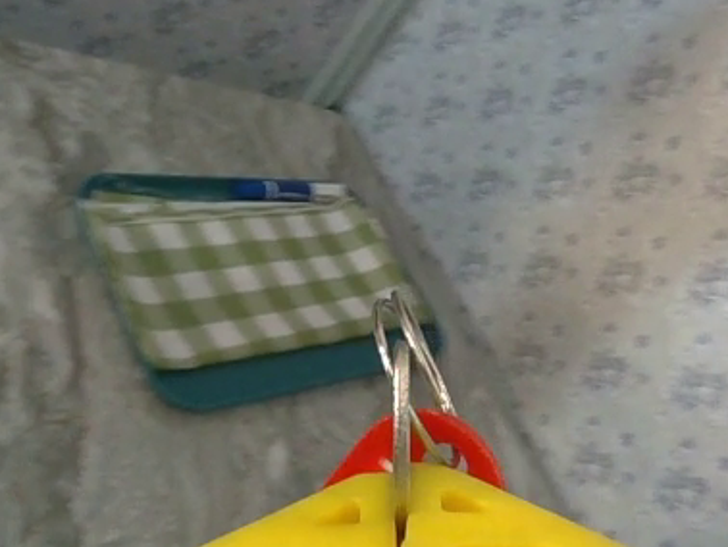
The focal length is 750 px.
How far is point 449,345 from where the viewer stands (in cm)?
75.0

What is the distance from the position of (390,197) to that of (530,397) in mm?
285

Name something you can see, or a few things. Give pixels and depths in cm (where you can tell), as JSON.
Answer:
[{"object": "thin silver metal ring", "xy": [407, 336]}, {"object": "green-and-white checked fabric pouch", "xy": [253, 278], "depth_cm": 63.8}]

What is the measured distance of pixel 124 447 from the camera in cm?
48.7

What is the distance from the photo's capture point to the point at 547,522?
7.5cm

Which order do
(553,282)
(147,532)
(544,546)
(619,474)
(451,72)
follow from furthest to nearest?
(451,72), (553,282), (619,474), (147,532), (544,546)

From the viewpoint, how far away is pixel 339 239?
74.0 centimetres

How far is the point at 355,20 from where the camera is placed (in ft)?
2.96

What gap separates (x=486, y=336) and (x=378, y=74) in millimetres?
363

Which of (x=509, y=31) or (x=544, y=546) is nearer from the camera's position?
(x=544, y=546)

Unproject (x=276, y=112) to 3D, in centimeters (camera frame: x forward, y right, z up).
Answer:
(85.4, -10.0, 18.4)

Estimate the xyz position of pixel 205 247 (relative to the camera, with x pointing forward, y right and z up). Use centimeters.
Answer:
(63.1, -13.2, 2.2)

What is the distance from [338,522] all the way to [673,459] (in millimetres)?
622

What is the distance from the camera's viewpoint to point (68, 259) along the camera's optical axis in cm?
55.7

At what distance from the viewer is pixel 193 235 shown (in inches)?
24.87

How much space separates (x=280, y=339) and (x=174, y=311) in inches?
3.45

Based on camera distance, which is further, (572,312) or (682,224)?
(572,312)

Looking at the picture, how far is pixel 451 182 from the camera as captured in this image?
82.8 centimetres
